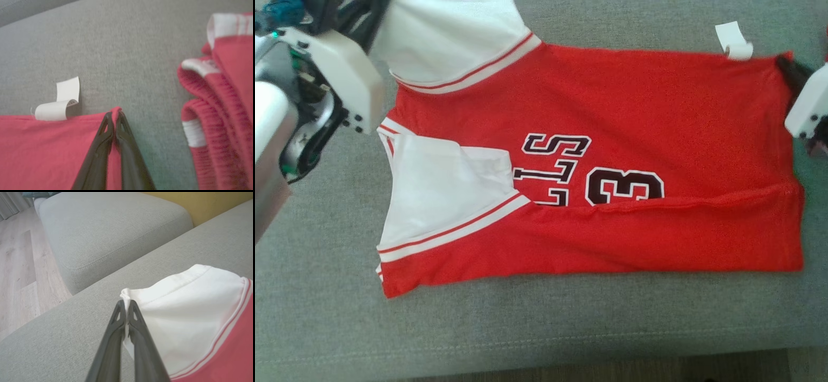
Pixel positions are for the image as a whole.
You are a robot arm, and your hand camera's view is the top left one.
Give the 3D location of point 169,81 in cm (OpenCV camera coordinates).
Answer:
(3.7, -1.2, 11.8)

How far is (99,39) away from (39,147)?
0.128 m

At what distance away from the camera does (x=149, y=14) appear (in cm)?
16.1

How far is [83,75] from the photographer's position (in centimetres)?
13.2

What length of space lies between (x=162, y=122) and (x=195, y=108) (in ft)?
0.098

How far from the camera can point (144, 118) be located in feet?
0.354

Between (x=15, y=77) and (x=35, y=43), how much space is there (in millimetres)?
57

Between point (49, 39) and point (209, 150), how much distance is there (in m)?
0.205

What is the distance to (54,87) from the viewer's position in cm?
13.1

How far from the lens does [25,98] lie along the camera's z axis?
0.131 meters

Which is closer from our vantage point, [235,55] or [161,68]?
[235,55]

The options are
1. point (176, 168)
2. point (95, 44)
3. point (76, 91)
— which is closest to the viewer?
point (176, 168)

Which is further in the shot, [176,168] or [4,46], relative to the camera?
[4,46]

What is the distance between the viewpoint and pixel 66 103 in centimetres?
10.6

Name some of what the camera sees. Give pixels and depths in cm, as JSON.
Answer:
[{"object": "white tag", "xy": [60, 105], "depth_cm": 10.6}]

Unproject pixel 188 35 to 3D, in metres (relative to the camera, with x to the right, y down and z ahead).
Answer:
(0.061, -0.059, 0.138)

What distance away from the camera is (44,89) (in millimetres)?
132

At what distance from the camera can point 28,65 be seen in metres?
0.152
